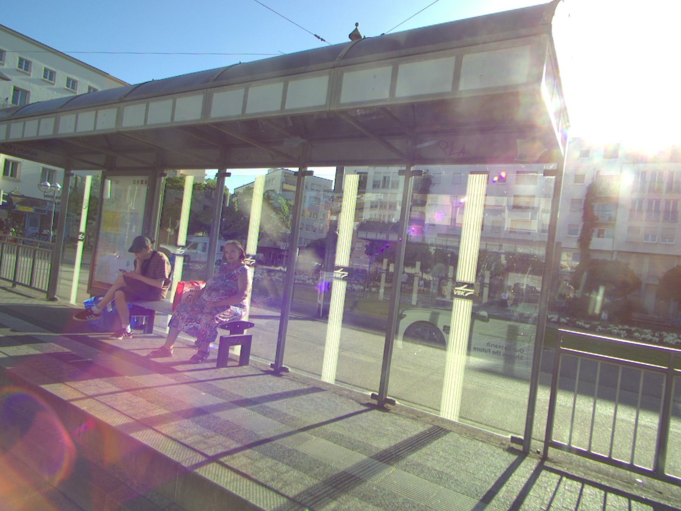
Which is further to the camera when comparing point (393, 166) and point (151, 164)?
point (151, 164)

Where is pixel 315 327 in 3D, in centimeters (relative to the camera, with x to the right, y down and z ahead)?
(-57, 161, 972)

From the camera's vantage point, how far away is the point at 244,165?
525 cm

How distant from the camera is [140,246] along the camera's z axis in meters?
5.18

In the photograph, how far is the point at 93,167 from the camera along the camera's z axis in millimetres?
7180

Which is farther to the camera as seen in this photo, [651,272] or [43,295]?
[651,272]

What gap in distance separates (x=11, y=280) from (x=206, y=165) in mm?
6697

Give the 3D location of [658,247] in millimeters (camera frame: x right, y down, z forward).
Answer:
(31950, -802, 41049)

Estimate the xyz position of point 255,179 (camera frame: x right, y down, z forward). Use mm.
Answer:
(-1006, -862, 5057)

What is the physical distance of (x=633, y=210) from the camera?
46391 mm

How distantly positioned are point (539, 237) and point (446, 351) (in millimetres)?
43988

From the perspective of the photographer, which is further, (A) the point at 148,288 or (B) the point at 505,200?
(B) the point at 505,200

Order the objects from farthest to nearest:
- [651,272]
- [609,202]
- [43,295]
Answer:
[609,202] > [651,272] > [43,295]

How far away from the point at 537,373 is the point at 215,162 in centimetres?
666

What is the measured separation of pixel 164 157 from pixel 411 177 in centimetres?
386

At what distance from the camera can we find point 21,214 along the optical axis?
34.7 m

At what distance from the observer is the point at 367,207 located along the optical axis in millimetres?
59704

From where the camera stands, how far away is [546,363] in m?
8.89

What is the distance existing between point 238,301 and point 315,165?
165 centimetres

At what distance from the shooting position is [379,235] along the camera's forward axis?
33.4 meters

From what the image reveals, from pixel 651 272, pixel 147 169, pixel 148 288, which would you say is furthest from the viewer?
pixel 651 272

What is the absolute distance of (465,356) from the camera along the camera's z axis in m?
8.88

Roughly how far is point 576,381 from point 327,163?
6233 millimetres
